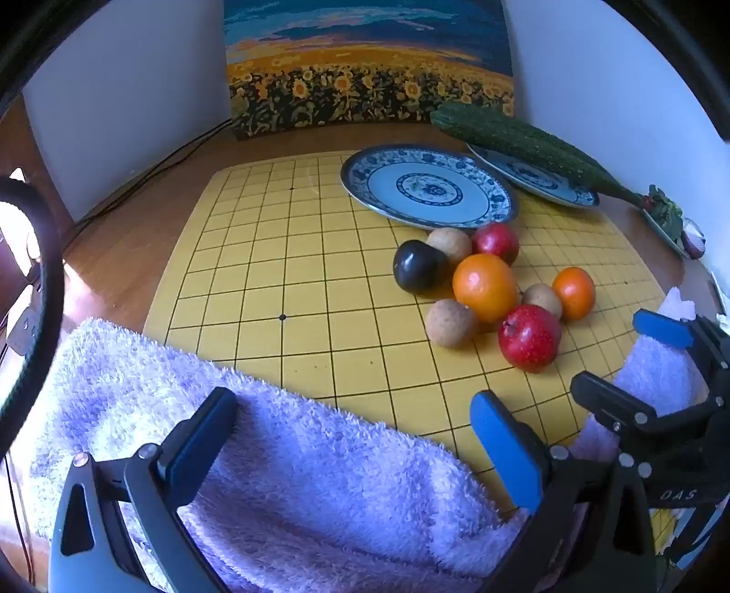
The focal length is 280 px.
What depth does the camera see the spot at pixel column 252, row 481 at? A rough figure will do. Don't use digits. three inches
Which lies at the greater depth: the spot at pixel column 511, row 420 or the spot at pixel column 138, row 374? the spot at pixel column 138, row 374
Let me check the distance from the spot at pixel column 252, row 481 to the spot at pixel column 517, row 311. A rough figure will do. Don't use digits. five inches
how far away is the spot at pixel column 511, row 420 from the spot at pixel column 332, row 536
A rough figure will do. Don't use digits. three inches
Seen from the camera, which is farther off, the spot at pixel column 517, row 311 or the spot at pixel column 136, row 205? the spot at pixel column 136, row 205
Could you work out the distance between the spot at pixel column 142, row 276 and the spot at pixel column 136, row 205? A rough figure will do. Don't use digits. six inches
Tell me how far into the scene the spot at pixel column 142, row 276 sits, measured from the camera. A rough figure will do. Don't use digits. seven inches
